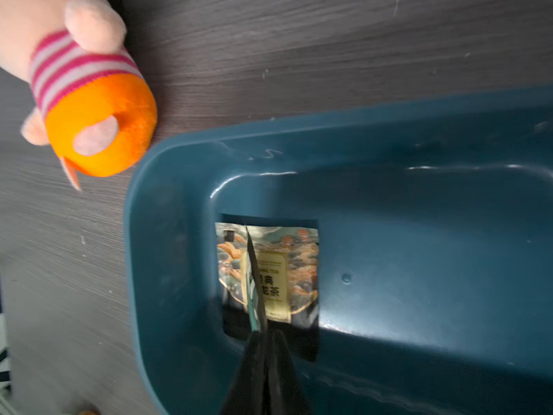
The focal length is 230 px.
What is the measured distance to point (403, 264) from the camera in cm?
13.6

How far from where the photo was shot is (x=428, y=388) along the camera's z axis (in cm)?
13.8

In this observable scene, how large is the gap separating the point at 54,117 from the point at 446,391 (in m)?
0.286

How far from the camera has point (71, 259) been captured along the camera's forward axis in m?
0.292

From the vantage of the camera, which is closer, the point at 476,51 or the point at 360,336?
the point at 476,51

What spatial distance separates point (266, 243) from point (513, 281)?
0.442ft

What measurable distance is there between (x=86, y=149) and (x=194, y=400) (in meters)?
0.170

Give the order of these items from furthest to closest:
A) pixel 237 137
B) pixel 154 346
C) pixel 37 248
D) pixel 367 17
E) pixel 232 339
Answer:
1. pixel 37 248
2. pixel 232 339
3. pixel 154 346
4. pixel 367 17
5. pixel 237 137

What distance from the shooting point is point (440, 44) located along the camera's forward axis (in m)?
0.121

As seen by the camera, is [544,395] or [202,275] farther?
[202,275]

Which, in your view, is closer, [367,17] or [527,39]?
[527,39]

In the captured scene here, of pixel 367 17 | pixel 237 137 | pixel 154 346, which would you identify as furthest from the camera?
pixel 154 346

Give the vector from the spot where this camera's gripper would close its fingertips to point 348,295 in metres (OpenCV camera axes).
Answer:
(0.047, 0.002, 0.056)

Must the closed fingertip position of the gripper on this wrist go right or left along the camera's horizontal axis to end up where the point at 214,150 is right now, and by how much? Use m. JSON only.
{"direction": "left", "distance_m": 0.032}

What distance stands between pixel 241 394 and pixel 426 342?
0.124 meters

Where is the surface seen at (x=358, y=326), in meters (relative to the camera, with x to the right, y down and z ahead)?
(0.053, 0.072, 0.151)

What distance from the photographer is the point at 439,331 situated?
13.3cm

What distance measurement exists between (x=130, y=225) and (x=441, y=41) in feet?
0.639

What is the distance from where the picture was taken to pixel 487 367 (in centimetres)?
12.6

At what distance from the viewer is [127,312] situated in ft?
0.849

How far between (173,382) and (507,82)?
0.247m

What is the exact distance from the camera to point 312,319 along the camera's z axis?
16.0 cm

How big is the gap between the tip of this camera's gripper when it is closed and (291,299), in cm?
6.9

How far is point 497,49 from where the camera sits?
4.45 inches

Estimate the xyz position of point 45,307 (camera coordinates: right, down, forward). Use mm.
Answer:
(-346, 140, 341)

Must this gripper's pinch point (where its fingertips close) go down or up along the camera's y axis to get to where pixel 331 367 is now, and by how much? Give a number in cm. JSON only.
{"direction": "down", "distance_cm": 5.1}

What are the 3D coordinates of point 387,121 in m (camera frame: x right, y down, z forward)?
(0.037, -0.027, 0.078)
